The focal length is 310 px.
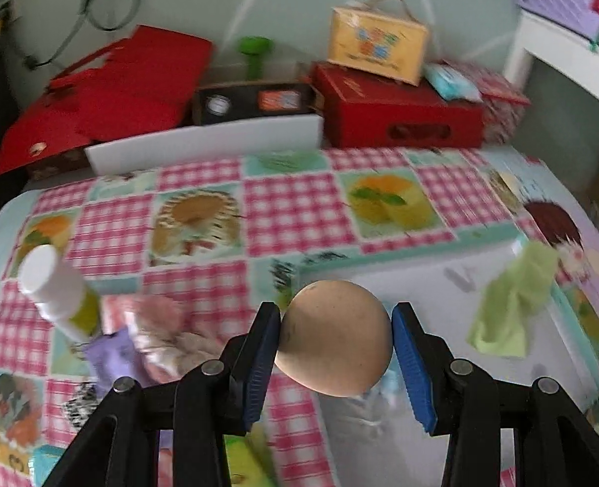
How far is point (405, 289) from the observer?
0.28 m

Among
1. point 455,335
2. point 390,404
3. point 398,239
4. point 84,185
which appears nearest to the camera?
point 390,404

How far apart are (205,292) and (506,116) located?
0.74 metres

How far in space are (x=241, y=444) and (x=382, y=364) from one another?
14.4 cm

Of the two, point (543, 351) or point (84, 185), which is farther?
point (84, 185)

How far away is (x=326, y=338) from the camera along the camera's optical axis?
0.361 feet

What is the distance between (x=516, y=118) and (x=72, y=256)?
3.025ft

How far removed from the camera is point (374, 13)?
0.46 metres

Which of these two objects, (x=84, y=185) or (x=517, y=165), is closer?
(x=84, y=185)

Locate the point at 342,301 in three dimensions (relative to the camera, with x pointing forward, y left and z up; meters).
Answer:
(0.116, -0.016, -0.023)

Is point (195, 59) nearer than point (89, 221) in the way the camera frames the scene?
No

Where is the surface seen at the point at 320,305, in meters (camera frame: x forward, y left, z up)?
(0.116, -0.008, -0.024)

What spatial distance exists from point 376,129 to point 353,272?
315 millimetres

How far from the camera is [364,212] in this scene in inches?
13.84

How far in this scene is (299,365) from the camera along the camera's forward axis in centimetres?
11.1

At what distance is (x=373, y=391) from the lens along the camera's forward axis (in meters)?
0.22

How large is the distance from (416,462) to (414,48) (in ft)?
2.04

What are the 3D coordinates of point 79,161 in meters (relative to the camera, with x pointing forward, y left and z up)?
(0.520, 0.489, 0.169)

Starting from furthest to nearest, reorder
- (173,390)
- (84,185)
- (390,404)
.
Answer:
(84,185) > (390,404) > (173,390)

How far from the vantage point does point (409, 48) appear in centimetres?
46.3

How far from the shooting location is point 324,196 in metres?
0.37

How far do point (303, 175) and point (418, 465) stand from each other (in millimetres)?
348

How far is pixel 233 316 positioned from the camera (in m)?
0.27
